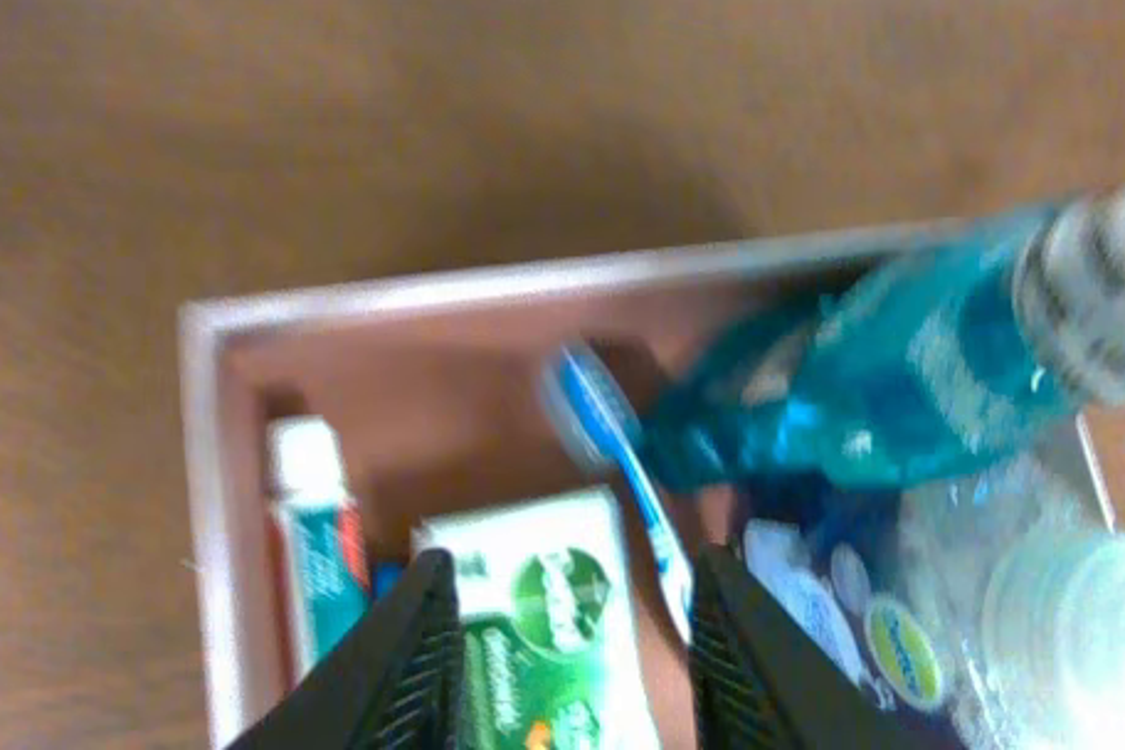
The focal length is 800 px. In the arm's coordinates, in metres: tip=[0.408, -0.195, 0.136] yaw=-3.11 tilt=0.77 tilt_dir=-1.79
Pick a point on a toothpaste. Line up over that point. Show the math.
Toothpaste: at (556, 692)
Where the gripper would land: (470, 562)
Gap right in the picture ≈ 0.023 m
Gap up in the picture ≈ -0.032 m
Picture right, in the arm's axes = (cos(yaw), sin(yaw)) = (cos(-3.11), sin(-3.11)) = (-1.000, -0.032)
Picture up, in the arm's axes = (-sin(yaw), cos(yaw)) = (0.032, -1.000)
Move = gap right * picture right + gap up * picture up = 0.023 * (-1.000, -0.032) + (-0.032) * (0.032, -1.000) = (-0.024, 0.031) m
New position = tip + move = (0.408, -0.195) + (-0.024, 0.031) = (0.384, -0.164) m
Distance to move = sqrt((-0.024)^2 + 0.031^2) = 0.039 m
Lined up before the move (within 0.02 m)? 0.039 >= 0.02, so no
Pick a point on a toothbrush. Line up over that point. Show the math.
Toothbrush: at (593, 418)
Where the gripper would land: (470, 562)
Gap right in the picture ≈ 0.035 m
Gap up in the picture ≈ 0.040 m
Picture right, in the arm's axes = (cos(yaw), sin(yaw)) = (cos(-3.11), sin(-3.11)) = (-1.000, -0.032)
Picture up, in the arm's axes = (-sin(yaw), cos(yaw)) = (0.032, -1.000)
Move = gap right * picture right + gap up * picture up = 0.035 * (-1.000, -0.032) + 0.040 * (0.032, -1.000) = (-0.034, -0.041) m
New position = tip + move = (0.408, -0.195) + (-0.034, -0.041) = (0.374, -0.236) m
Distance to move = sqrt((-0.034)^2 + (-0.041)^2) = 0.053 m
Lined up before the move (within 0.02 m)? 0.053 >= 0.02, so no
